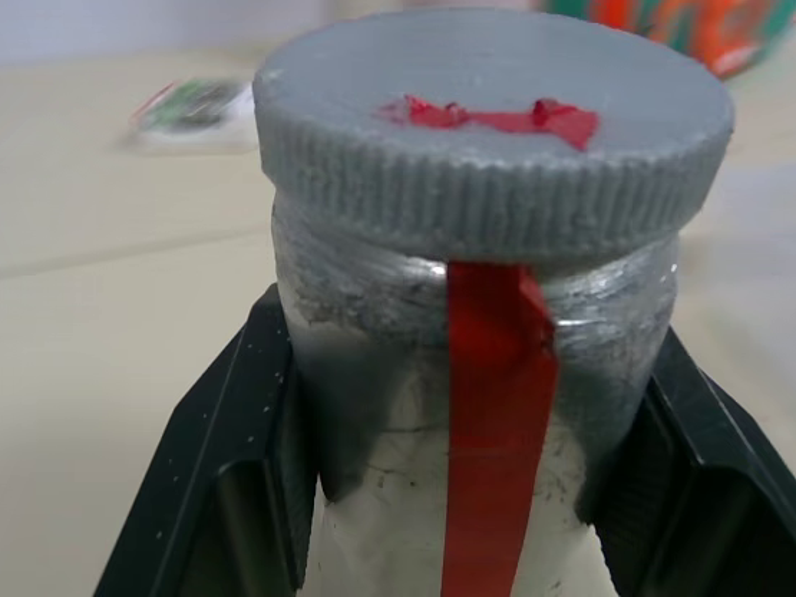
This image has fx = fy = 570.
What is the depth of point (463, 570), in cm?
6.9
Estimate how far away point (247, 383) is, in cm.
6.5
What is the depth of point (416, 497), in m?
0.06
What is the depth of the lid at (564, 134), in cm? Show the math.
Physical size ≈ 4.7 cm
Endpoints: (260, 134), (729, 134)
Size in the image = 729 − 260 = 469 px
Distance = focal length × physical size / size in the image = 570 × 4.7 / 469 = 5.7 cm
